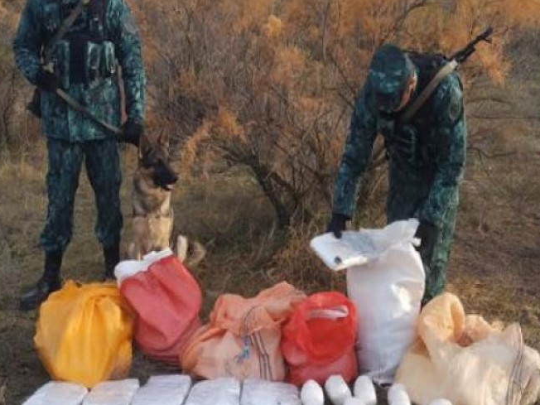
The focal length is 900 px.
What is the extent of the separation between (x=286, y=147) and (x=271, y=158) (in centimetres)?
12

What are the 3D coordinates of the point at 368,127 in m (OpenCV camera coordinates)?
(0.44, -0.33, 3.99)

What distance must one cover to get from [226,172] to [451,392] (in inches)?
136

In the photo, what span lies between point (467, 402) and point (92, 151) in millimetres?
2330

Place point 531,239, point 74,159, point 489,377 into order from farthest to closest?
point 531,239, point 74,159, point 489,377

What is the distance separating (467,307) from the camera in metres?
4.86

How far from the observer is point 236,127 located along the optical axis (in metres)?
5.20

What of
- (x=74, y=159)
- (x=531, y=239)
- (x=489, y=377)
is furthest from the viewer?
(x=531, y=239)

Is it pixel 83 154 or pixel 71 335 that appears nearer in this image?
pixel 71 335

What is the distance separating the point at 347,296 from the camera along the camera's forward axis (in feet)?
14.6

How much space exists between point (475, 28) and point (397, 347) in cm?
247

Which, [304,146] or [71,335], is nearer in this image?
[71,335]

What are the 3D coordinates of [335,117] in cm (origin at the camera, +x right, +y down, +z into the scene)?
(40, -52, 552)

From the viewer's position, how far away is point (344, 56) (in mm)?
5485

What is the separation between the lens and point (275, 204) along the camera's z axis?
5.65 meters

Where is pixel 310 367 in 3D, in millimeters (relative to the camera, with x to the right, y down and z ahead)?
(178, 723, 3987)

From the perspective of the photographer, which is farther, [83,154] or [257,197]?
[257,197]

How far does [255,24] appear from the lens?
19.1ft

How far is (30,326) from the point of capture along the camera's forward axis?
4.67m

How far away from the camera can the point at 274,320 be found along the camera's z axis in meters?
4.19

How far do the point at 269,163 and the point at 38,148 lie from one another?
3264mm

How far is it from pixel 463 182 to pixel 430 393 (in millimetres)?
3246

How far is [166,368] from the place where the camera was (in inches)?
170
